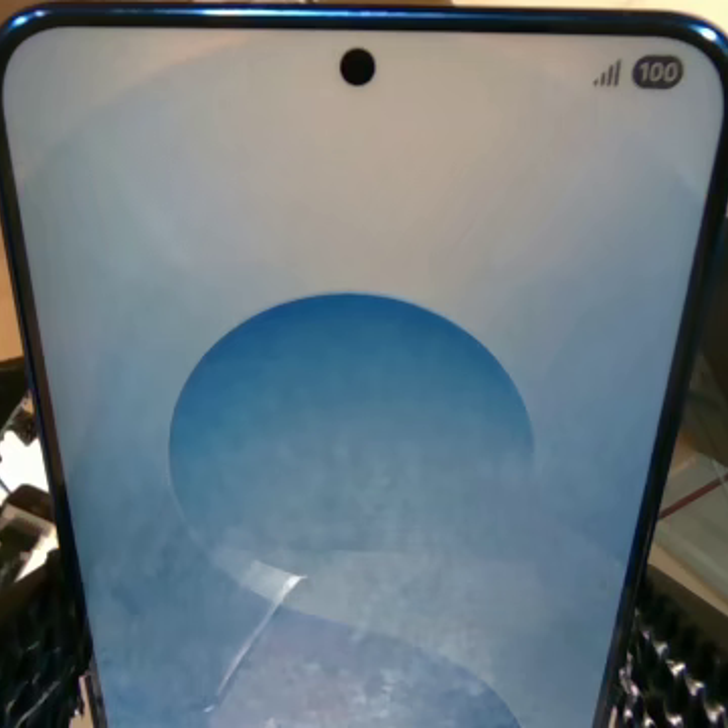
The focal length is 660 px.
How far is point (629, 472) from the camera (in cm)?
7.9
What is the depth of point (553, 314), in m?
0.073
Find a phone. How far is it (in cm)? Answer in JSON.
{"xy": [362, 211], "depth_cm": 6.9}
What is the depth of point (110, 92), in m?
0.065
